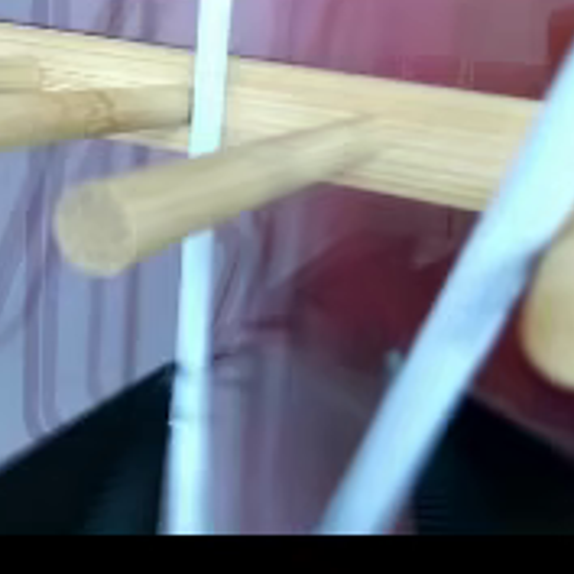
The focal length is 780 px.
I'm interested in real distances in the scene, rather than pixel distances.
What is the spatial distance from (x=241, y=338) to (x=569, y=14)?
3.48 inches

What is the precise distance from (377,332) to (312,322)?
0.55 inches

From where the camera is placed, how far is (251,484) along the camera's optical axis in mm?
177

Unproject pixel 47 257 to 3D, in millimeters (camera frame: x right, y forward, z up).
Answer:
(-57, 184, 7)

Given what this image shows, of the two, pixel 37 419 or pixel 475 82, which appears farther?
pixel 37 419

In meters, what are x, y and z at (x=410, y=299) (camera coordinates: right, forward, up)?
(0.023, 0.149, -0.002)

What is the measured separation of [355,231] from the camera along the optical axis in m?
0.151

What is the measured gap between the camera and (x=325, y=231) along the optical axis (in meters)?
0.153

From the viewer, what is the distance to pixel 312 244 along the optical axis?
6.11 inches

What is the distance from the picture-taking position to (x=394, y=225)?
0.147 m

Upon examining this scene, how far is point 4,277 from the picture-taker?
0.625ft

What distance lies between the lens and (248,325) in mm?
166

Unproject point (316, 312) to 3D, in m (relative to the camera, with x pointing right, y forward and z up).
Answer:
(0.006, 0.159, -0.005)

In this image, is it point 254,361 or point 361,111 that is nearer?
point 361,111

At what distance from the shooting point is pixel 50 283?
0.185 meters

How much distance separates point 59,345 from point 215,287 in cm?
4.9

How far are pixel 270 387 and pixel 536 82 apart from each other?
8.1 cm

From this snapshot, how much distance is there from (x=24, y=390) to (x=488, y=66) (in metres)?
0.137

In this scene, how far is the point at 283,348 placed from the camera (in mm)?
164

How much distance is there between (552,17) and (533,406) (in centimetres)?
6.9
